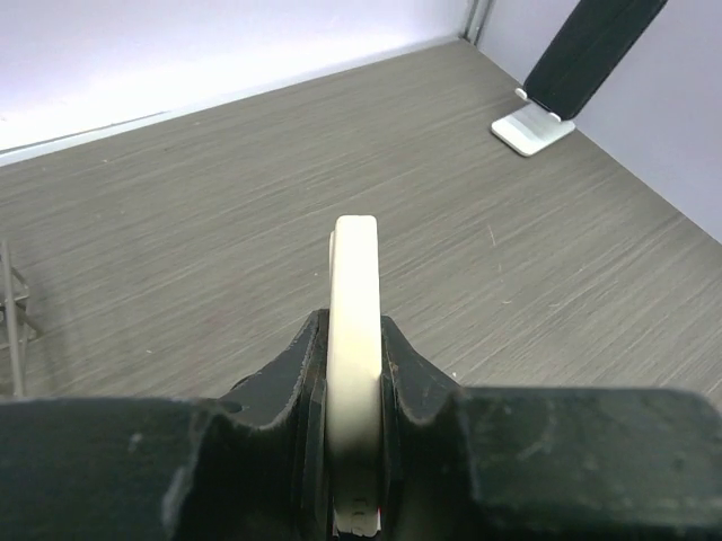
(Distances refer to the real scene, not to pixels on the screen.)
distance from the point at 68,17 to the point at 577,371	22.2 in
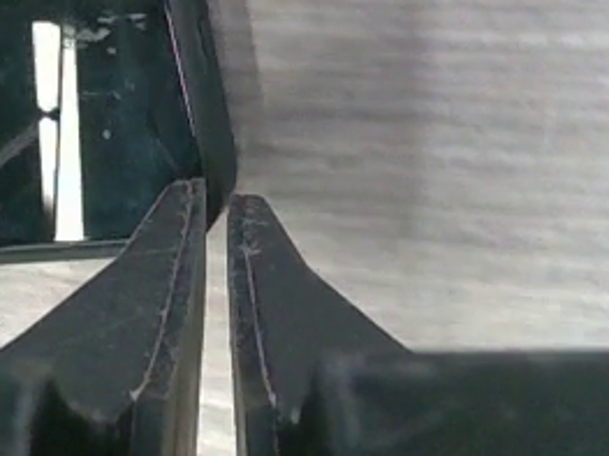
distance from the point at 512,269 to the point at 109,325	3.3 in
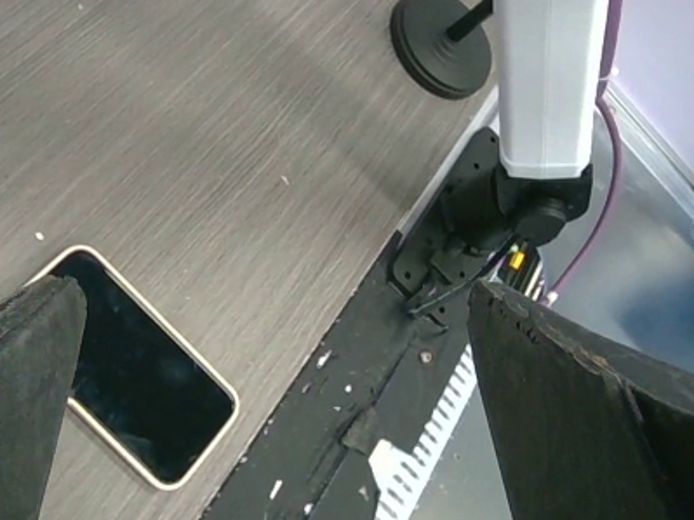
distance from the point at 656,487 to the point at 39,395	3.9 in
